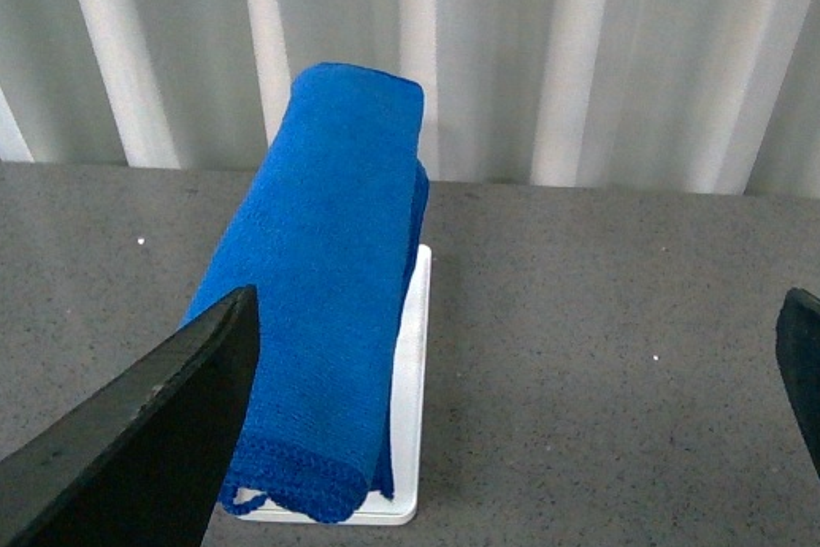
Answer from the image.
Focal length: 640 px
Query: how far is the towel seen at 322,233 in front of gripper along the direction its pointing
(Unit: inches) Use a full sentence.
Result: Ignoring sideways offset, the towel seen at 322,233 is ahead of the fingertips along the tool axis by 7.6 inches.
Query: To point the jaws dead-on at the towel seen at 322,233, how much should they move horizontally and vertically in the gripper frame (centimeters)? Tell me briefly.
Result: You'd move 7.7 centimeters left and 11.8 centimeters down.
